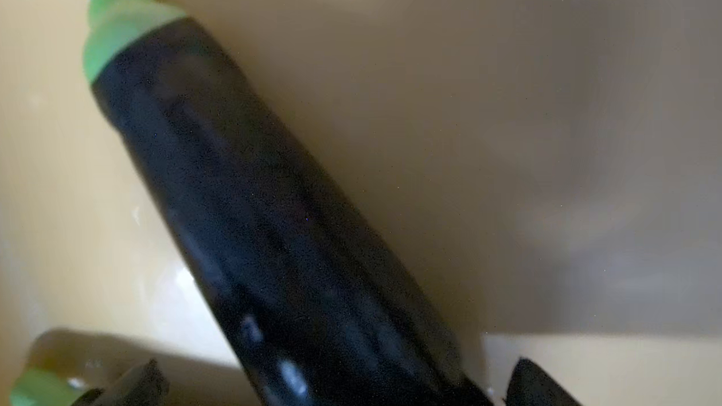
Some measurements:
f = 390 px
**What distance is the bright green cap at (127, 14) from the robot's fingertips? I need it in meters. No need to be exact. Return JSON.**
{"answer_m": 0.09}

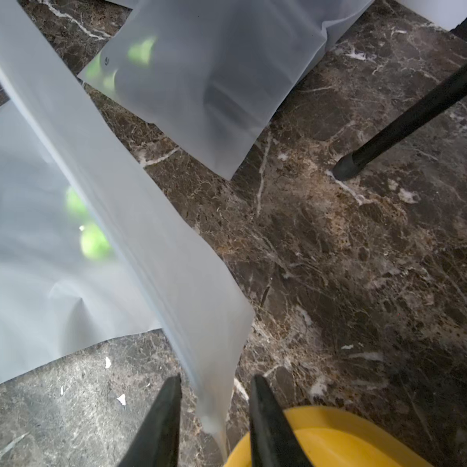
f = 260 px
**What distance is the yellow bin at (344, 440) from the robot's fingertips? I need it in meters. No need to be exact. Return JSON.**
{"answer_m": 0.07}

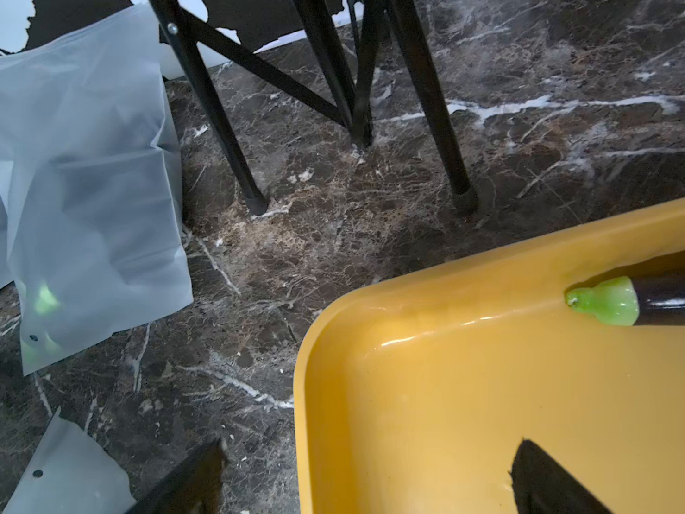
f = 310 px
**What distance is the yellow tray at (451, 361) from the robot's fingertips? I need it in meters. No need to be exact. Return JSON.**
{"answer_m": 0.15}

